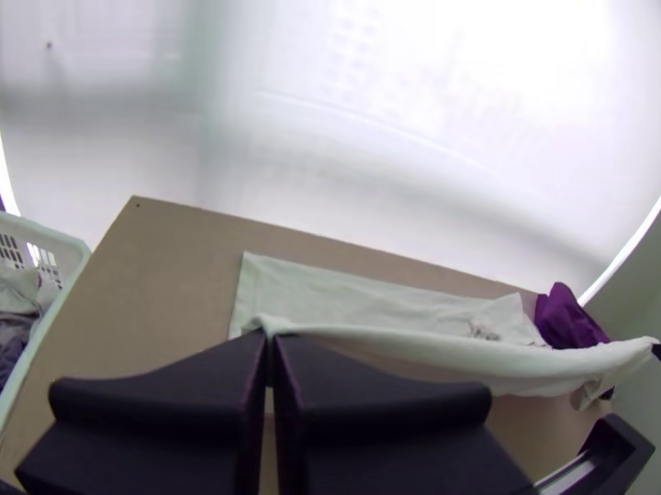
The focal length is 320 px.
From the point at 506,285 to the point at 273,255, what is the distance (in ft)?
1.829

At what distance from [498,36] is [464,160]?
248 millimetres

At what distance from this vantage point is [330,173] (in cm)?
55.3

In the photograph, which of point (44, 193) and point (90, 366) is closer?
point (90, 366)

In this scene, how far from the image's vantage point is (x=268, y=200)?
0.584 m

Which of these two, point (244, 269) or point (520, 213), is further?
point (520, 213)

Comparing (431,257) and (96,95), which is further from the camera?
(431,257)

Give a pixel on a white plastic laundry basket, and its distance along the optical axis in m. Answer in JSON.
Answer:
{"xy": [33, 353], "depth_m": 0.238}

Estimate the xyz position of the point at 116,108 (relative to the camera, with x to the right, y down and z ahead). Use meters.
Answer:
(-0.353, -0.246, 0.412)

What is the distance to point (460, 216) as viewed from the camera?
63.9cm

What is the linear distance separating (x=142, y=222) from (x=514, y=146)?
69.5 centimetres

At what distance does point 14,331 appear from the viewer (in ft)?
1.021

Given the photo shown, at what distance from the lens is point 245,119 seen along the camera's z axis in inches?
18.42

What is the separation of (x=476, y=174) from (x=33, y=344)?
2.529 feet

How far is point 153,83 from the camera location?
1.305 feet

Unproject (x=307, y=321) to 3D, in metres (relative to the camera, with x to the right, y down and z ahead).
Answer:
(-0.031, 0.102, 0.429)

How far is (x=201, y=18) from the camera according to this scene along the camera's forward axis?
342 mm

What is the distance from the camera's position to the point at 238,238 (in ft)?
1.633
